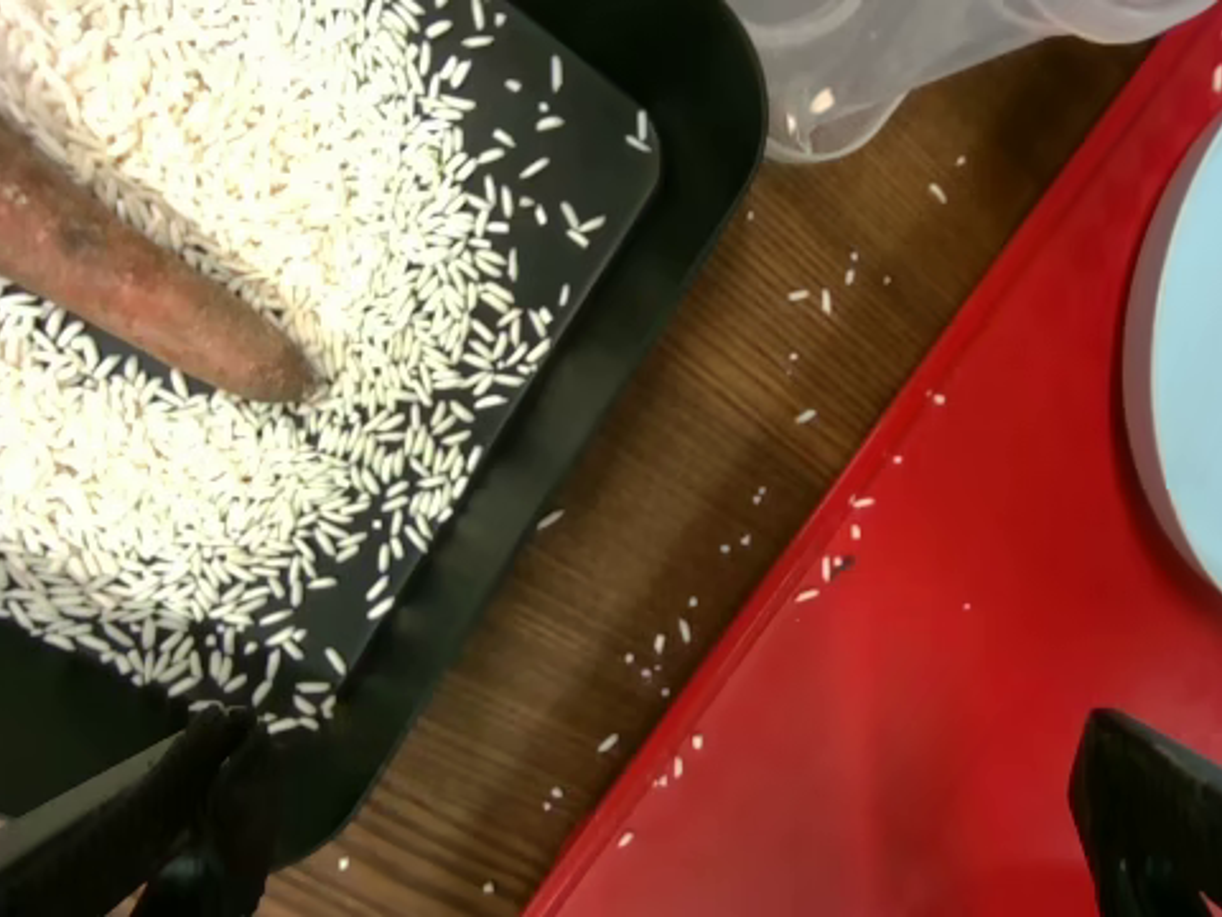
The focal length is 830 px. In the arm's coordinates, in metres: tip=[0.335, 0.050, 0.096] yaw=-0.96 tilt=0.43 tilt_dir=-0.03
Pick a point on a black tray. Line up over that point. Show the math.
Black tray: at (1, 717)
Going straight down, the gripper lands at: (554, 551)
Offset right in the image ≈ -0.107 m
Offset up in the image ≈ -0.023 m
Image right, in the arm's axes = (cos(yaw), sin(yaw)) = (cos(-0.96), sin(-0.96)) = (0.574, -0.819)
Image up, in the arm's axes = (-sin(yaw), cos(yaw)) = (0.819, 0.574)
Move = offset right · image right + offset up · image up = -0.107 · (0.574, -0.819) + (-0.023) · (0.819, 0.574) = (-0.080, 0.074) m
New position = tip + move = (0.335, 0.050) + (-0.080, 0.074) = (0.255, 0.124) m
Length of the move = √((-0.080)² + 0.074²) = 0.109 m
Lined up already (within 0.02 m)? 0.109 ≥ 0.02, so no
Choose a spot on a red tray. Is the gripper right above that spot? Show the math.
Red tray: at (889, 699)
Going straight down, the gripper lands at: (554, 551)
Offset right in the image ≈ 0.091 m
Offset up in the image ≈ -0.046 m
Image right, in the arm's axes = (cos(yaw), sin(yaw)) = (cos(-0.96), sin(-0.96)) = (0.574, -0.819)
Image up, in the arm's axes = (-sin(yaw), cos(yaw)) = (0.819, 0.574)
Move = offset right · image right + offset up · image up = 0.091 · (0.574, -0.819) + (-0.046) · (0.819, 0.574) = (0.015, -0.101) m
New position = tip + move = (0.335, 0.050) + (0.015, -0.101) = (0.350, -0.051) m
Length of the move = √(0.015² + (-0.101)²) = 0.102 m
Lined up (within 0.02 m)? 0.102 ≥ 0.02, so no
